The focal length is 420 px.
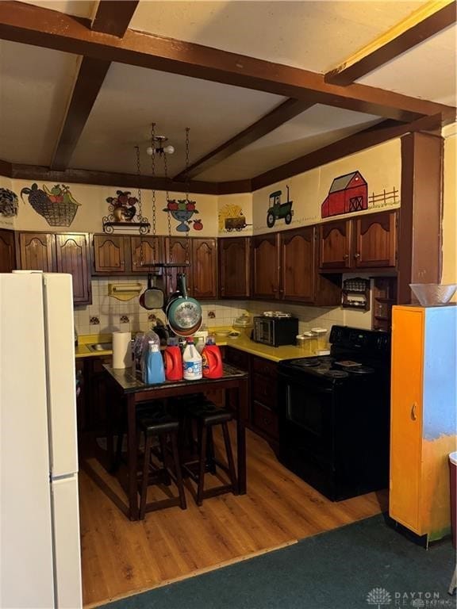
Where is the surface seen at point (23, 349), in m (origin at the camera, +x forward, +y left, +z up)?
(1.57, 0.76, -0.17)

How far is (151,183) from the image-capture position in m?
4.38

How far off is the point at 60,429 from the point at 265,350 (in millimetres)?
2411

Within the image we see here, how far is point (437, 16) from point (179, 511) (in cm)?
295

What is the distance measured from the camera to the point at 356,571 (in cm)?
219

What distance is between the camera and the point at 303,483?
3.12 meters

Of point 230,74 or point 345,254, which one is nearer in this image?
point 230,74

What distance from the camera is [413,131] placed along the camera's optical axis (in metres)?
2.64

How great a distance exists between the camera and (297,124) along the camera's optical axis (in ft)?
9.55

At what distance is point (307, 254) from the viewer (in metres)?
3.66

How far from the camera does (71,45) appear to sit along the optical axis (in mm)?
1686

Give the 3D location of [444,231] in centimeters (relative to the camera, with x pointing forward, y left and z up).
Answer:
(270, -138, 47)

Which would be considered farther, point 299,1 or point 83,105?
point 83,105

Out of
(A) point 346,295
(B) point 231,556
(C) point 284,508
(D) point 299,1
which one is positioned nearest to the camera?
(D) point 299,1

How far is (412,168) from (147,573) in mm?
2774

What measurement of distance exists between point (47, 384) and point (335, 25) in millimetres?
1852

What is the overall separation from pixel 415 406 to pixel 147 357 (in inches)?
63.5

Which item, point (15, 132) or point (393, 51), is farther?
point (15, 132)

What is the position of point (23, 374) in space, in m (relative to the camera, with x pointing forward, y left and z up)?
(1.58, 0.76, -0.26)

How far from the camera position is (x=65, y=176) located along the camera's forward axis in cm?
402

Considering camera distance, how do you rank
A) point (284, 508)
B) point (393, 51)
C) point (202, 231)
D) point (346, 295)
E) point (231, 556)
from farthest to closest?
point (202, 231) > point (346, 295) > point (284, 508) > point (231, 556) > point (393, 51)

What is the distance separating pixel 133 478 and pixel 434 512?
178 centimetres

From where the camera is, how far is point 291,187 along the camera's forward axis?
388 cm
